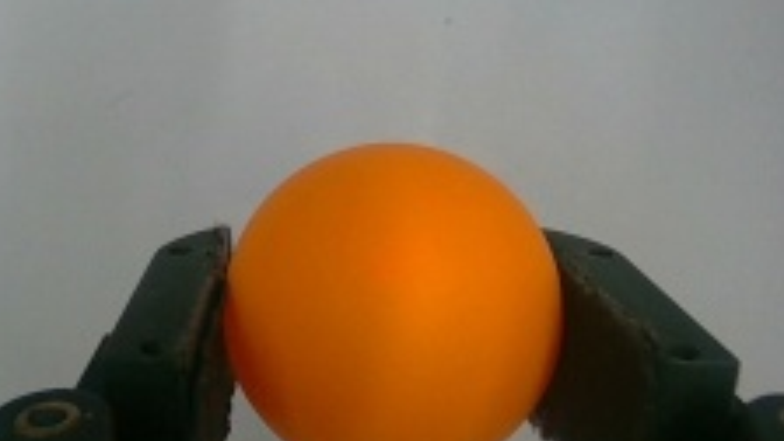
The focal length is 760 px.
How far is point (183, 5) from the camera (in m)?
0.208
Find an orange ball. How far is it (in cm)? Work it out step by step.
Location: (393, 285)
Edge pixels: (225, 311), (561, 311)
Size in pixels = 561 - 225 = 336 px
Actual size ≈ 3.5 cm
Distance from the camera = focal length * actual size / size in pixels = 760 * 3.5 / 336 = 7.9 cm
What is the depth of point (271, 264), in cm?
7.8
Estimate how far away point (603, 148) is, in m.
0.184
